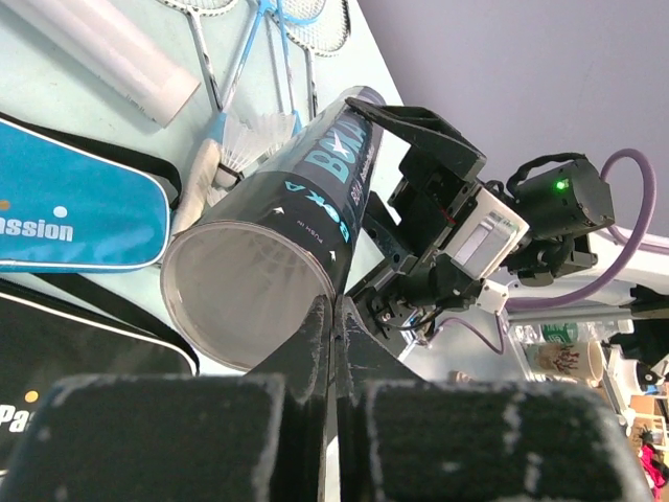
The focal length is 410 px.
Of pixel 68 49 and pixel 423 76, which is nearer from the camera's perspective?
pixel 68 49

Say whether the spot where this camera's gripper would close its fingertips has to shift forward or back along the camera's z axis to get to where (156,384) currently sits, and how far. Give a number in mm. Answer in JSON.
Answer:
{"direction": "back", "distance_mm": 115}

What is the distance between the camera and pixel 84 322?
1.178ft

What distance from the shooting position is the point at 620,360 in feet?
4.337

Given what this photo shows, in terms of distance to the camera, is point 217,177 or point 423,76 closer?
point 217,177

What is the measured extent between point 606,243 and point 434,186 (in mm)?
216

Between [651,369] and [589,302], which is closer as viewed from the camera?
[589,302]

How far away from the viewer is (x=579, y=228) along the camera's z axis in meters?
0.333

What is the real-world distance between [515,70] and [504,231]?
1.930 ft

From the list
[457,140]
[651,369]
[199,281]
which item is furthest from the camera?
[651,369]

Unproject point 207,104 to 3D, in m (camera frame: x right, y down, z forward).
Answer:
(-0.163, -0.187, 0.507)

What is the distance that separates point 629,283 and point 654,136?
0.299 m

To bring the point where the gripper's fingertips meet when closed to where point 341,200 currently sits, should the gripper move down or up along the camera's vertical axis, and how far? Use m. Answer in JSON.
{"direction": "up", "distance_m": 0.041}

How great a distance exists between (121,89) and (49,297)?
0.704 ft

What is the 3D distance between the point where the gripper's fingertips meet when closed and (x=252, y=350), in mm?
38

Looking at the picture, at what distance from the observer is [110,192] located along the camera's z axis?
0.388m

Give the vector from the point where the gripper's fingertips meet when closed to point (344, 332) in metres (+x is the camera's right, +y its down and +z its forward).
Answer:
(0.003, 0.002, -0.045)

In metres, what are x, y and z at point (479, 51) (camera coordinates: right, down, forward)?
(0.262, -0.375, 0.751)

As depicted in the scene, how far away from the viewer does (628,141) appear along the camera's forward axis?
2.213 ft

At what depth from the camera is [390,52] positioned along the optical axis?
2.779ft

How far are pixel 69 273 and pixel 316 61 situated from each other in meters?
0.485

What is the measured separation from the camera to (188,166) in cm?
47.3

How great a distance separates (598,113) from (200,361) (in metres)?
0.728

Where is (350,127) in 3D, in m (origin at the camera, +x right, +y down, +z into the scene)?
(0.009, -0.088, 0.281)

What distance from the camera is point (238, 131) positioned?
0.484m

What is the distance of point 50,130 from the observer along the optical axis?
1.239 feet

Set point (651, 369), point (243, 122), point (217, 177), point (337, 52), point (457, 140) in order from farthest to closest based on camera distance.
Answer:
point (651, 369), point (337, 52), point (243, 122), point (217, 177), point (457, 140)
